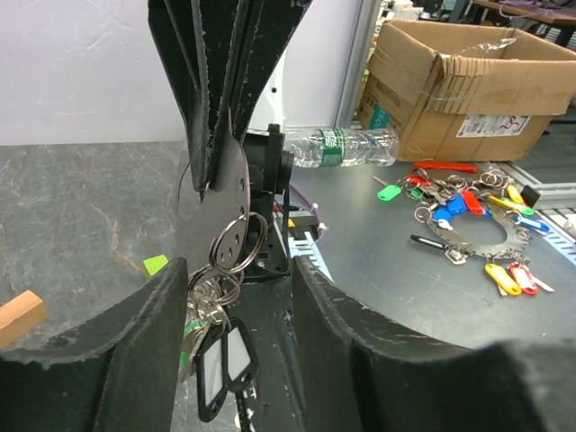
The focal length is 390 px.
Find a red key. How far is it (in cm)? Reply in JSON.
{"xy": [469, 198], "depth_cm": 57.8}
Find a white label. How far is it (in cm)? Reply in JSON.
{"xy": [480, 126], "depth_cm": 65.4}
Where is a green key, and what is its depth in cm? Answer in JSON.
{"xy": [390, 193], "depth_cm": 60.4}
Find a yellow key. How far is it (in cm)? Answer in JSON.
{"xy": [506, 283], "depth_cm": 45.7}
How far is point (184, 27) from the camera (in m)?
0.138
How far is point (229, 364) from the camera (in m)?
0.168
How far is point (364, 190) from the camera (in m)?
0.614
